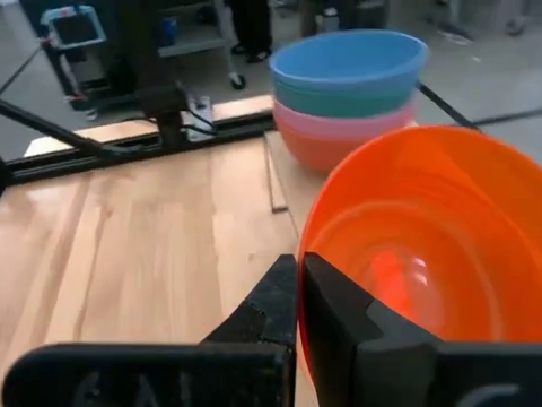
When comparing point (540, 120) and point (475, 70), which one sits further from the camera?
point (475, 70)

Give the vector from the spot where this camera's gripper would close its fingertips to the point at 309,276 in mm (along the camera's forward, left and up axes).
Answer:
(-22, -3, 2)

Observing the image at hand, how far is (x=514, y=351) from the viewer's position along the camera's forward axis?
0.117 ft

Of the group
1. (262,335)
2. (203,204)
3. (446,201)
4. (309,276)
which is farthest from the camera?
(203,204)

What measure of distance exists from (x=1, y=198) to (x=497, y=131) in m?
2.355

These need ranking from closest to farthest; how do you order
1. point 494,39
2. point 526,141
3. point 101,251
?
point 101,251, point 526,141, point 494,39

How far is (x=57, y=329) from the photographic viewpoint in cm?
47.5

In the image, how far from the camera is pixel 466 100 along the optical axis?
2.423 metres

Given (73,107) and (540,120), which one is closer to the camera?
(540,120)

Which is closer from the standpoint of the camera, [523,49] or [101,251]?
[101,251]

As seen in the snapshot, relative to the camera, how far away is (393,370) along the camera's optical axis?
0.150ft

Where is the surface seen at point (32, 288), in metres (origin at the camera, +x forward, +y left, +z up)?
(0.531, 0.360, -0.128)

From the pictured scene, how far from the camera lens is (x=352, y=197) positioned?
155 millimetres

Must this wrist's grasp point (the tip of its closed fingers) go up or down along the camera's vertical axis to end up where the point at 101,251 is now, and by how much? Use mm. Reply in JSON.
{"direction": "down", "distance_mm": 58}

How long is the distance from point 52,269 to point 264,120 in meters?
0.504

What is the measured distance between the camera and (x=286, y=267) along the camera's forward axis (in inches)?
3.66

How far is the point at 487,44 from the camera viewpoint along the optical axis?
3047mm

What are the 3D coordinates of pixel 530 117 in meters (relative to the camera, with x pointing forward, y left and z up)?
(2.201, -1.530, 0.511)

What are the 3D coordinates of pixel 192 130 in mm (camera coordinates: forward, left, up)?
(787, 171, 158)

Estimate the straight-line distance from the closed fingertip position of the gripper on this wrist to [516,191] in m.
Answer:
0.106

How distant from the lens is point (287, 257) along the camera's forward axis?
0.103 m

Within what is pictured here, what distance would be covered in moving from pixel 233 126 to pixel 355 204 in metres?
0.682

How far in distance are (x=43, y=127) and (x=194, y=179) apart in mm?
314

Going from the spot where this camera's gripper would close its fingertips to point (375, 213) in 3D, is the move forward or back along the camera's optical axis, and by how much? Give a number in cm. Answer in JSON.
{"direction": "forward", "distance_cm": 5.2}

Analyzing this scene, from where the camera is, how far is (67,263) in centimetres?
56.2

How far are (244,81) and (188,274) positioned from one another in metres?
2.675

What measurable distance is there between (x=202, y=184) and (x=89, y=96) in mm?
2573
